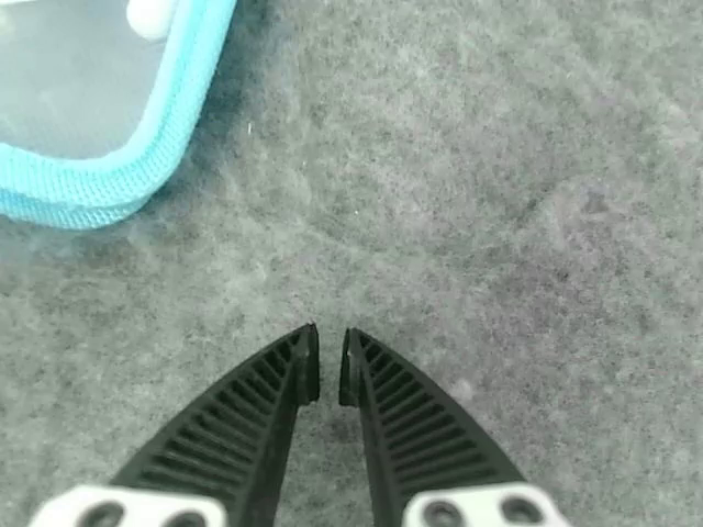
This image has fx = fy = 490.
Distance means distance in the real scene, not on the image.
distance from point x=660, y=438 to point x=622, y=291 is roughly 5 cm
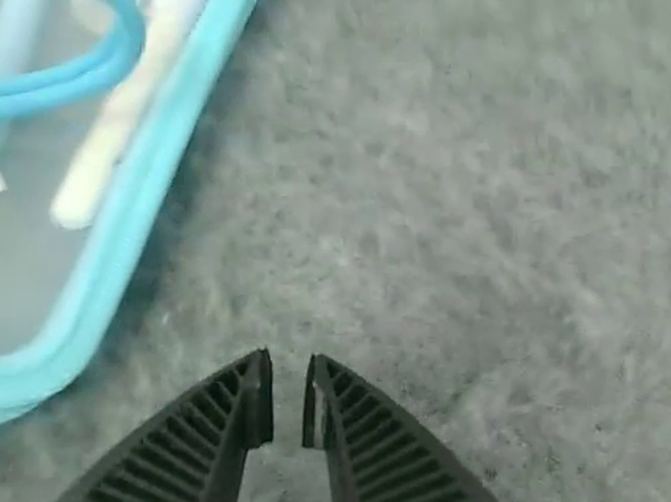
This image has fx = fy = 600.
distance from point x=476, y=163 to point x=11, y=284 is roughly 15 cm
